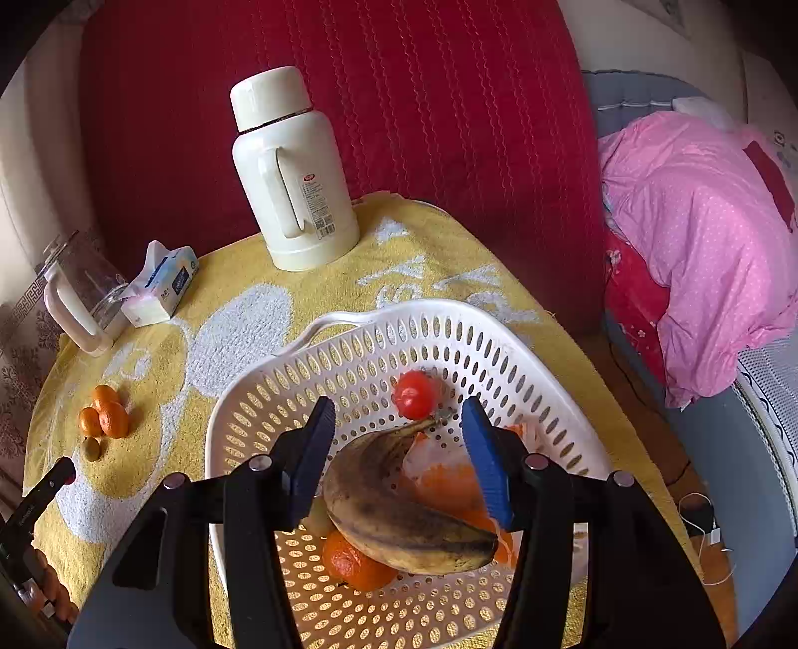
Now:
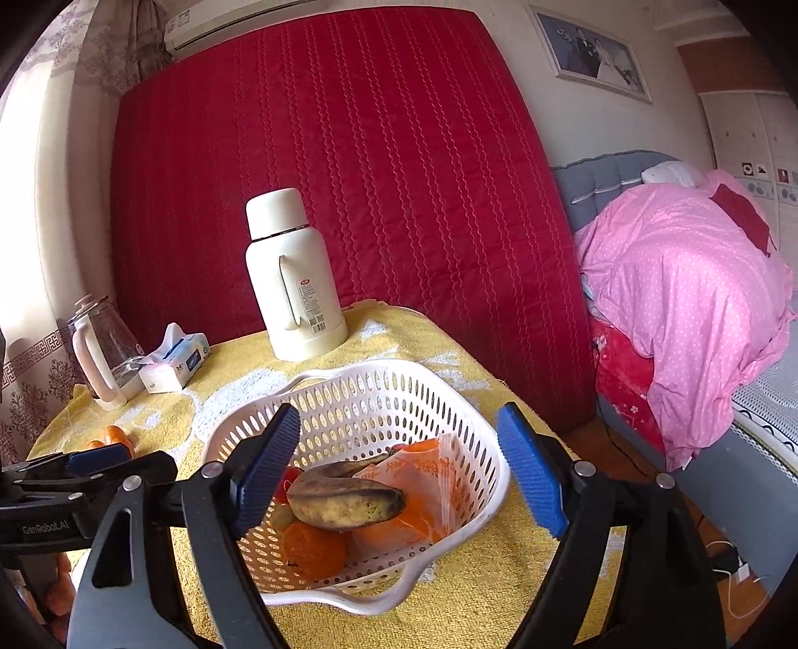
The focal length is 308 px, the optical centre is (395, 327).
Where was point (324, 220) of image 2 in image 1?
[324, 103]
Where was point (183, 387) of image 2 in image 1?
[171, 315]
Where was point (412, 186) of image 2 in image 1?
[426, 68]
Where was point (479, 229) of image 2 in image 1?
[499, 119]
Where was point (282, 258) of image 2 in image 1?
[280, 151]
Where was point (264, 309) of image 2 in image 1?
[258, 212]
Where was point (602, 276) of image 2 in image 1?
[623, 190]
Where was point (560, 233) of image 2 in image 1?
[586, 138]
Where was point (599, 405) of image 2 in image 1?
[605, 319]
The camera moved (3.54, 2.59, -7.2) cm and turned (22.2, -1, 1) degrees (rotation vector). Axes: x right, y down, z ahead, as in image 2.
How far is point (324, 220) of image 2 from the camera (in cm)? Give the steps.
Same point in image 1: (324, 103)
Lens distortion: too large to triangulate
Depth ~ 91.7 cm
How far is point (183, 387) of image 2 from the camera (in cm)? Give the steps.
Same point in image 1: (171, 315)
Lens distortion: too large to triangulate
Depth ~ 41.2 cm
